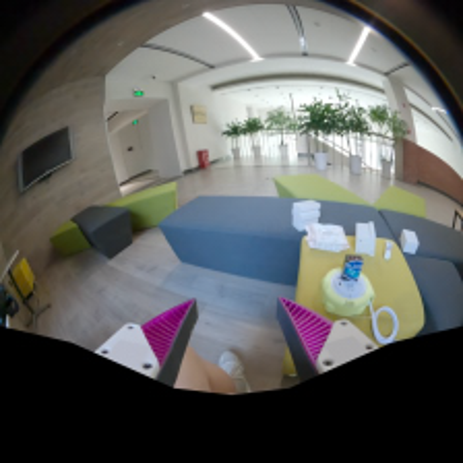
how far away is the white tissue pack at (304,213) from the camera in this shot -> ~71.8 centimetres
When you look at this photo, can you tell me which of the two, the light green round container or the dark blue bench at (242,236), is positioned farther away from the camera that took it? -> The dark blue bench
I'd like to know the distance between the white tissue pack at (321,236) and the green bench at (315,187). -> ~88.1 centimetres
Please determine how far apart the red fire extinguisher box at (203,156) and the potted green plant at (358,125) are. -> ~442.1 centimetres
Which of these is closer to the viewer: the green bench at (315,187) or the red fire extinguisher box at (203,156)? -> The green bench
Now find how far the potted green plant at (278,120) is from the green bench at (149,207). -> ~535.0 centimetres
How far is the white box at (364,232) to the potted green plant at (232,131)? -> ~632.0 centimetres
